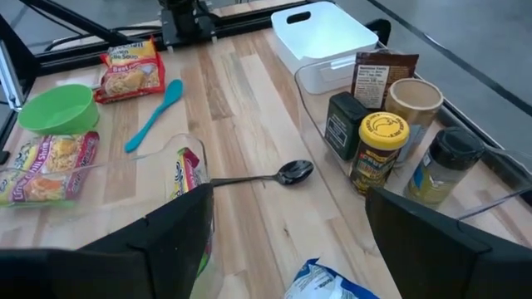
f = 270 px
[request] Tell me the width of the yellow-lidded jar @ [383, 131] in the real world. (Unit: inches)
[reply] Probably around 1.7 inches.
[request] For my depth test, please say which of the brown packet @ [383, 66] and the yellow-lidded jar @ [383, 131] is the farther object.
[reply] The brown packet is farther.
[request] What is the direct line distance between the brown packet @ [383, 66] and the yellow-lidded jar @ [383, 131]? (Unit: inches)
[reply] Best guess: 5.0 inches.
